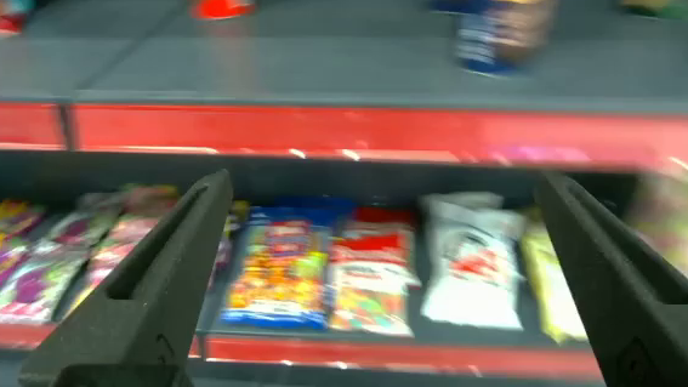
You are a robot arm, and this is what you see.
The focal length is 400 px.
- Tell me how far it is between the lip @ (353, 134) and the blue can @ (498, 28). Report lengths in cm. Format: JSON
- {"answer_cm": 14.8}
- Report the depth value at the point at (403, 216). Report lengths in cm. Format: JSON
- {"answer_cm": 77.3}
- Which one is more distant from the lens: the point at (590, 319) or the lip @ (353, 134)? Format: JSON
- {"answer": "lip @ (353, 134)"}
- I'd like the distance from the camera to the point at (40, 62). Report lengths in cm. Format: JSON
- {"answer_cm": 41.9}
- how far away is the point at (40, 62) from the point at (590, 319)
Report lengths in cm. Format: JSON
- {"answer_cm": 51.8}
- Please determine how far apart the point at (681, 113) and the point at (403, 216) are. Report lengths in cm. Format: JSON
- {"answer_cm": 49.7}
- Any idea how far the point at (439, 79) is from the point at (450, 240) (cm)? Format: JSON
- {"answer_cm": 39.6}
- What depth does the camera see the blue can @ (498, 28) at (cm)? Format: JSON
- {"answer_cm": 33.2}
